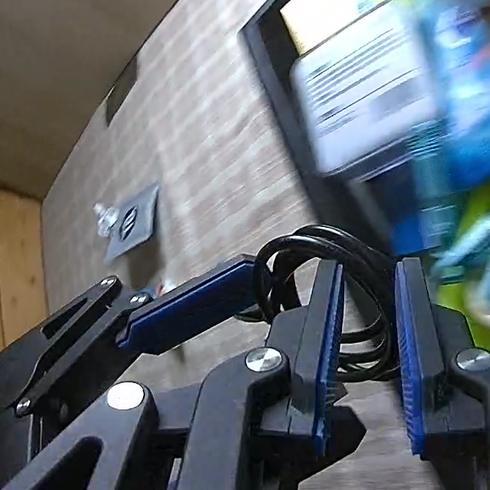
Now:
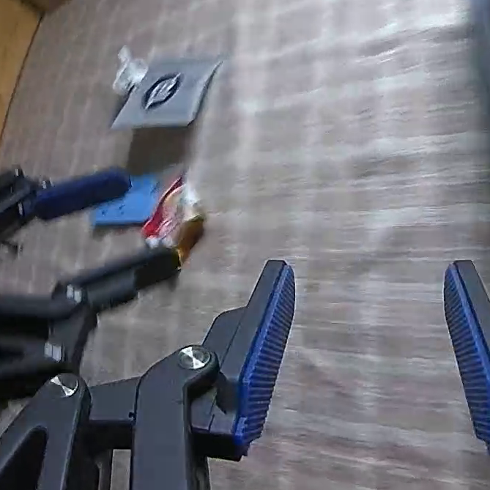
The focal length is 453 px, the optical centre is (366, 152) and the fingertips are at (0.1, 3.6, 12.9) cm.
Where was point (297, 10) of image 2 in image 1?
[189, 124]
